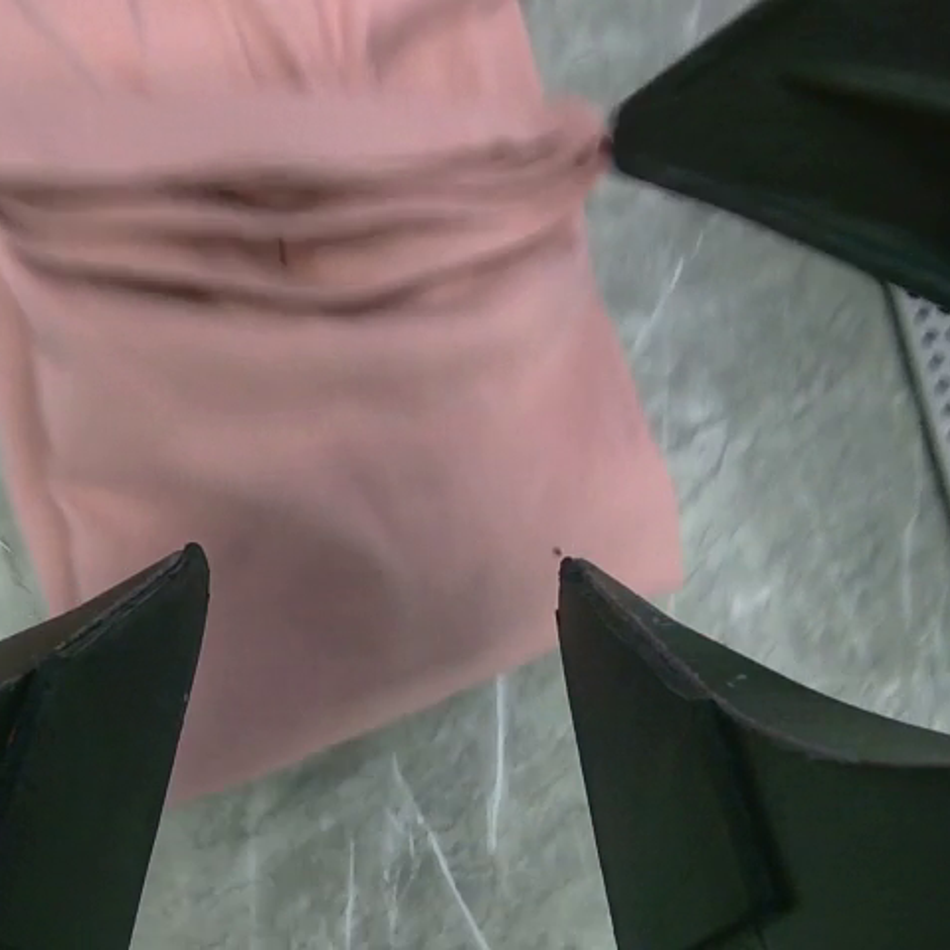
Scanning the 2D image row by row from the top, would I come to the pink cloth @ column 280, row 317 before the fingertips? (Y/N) Y
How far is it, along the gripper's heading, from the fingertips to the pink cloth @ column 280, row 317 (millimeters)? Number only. 76
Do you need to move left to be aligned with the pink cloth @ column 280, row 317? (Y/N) Y
